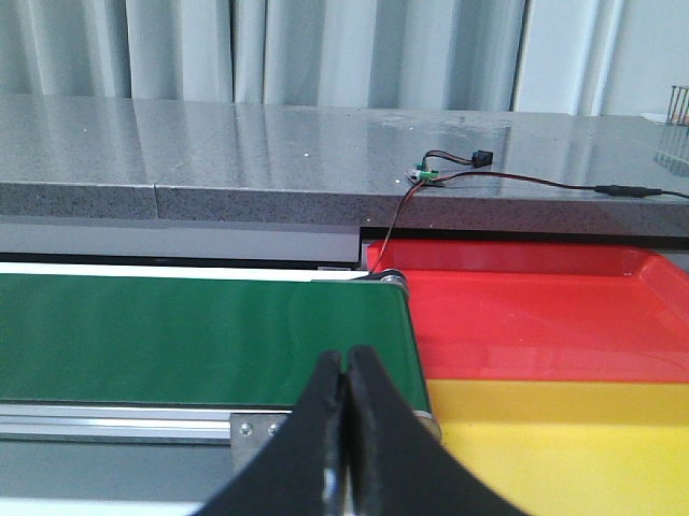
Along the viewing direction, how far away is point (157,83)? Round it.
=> I'd estimate 111cm.
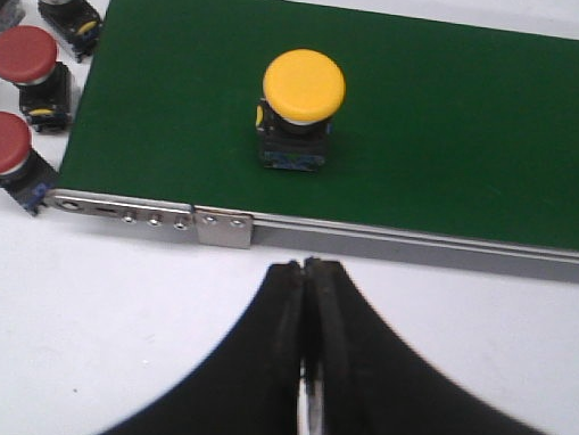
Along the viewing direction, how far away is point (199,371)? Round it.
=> I'd estimate 8cm.
